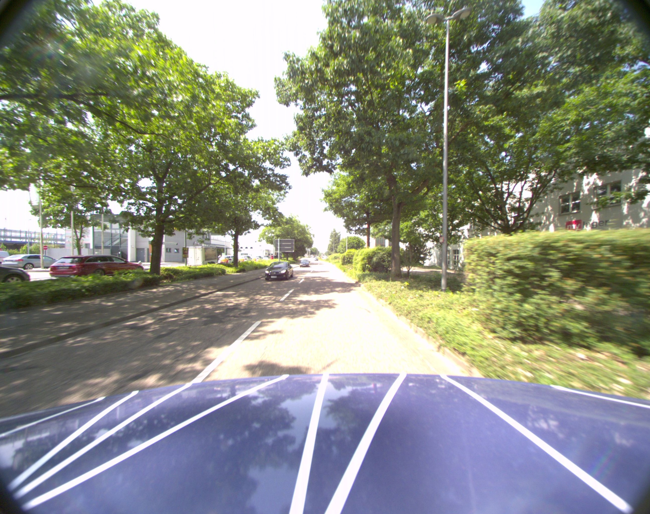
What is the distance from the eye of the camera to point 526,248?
300 centimetres

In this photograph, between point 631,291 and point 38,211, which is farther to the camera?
point 38,211

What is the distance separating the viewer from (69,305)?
755cm

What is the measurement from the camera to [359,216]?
80.8ft

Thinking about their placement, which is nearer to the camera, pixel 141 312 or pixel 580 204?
pixel 141 312

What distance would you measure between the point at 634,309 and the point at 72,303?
42.6 feet

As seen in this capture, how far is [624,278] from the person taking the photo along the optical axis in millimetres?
2457

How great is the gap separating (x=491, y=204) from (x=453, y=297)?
18.6m

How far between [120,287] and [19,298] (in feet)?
9.90

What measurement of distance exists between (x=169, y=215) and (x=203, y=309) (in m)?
7.84

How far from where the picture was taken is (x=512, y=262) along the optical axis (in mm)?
2908

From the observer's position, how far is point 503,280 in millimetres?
2918

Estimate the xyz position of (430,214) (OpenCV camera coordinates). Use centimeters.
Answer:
(1606, -691, 3528)

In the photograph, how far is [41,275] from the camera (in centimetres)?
1736

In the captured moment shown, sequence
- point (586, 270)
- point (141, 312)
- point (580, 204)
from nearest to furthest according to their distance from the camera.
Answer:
point (586, 270), point (141, 312), point (580, 204)

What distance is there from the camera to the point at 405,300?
7164 mm

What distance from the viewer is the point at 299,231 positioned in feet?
185

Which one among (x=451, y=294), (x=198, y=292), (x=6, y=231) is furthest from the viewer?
(x=6, y=231)

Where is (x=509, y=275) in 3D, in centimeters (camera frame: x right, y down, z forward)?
(237, 21, 295)

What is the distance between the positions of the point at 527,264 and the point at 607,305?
0.82 metres

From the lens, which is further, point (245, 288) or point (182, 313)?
point (245, 288)

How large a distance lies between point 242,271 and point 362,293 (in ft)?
52.7

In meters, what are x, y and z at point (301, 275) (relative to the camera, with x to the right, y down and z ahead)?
(-2.39, 1.54, 21.82)
